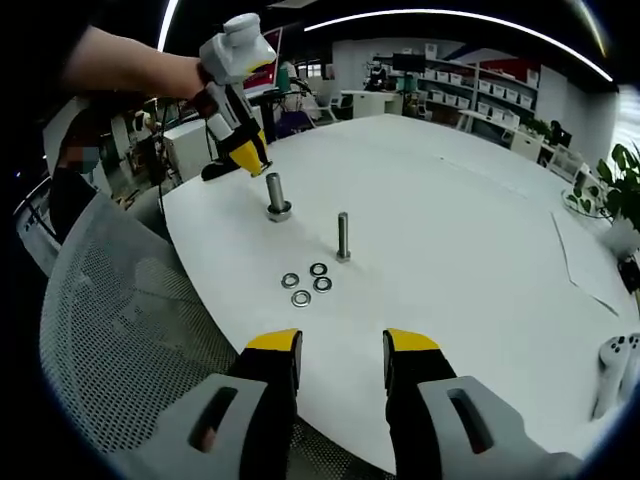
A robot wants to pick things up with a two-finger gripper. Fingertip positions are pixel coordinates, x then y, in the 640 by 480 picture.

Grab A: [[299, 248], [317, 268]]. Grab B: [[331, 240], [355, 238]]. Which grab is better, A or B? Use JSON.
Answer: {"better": "B", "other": "misses"}

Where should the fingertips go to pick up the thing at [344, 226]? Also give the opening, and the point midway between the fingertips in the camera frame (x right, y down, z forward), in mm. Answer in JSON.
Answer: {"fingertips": [[321, 234], [366, 240]], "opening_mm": 49, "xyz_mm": [11, -1, 223]}

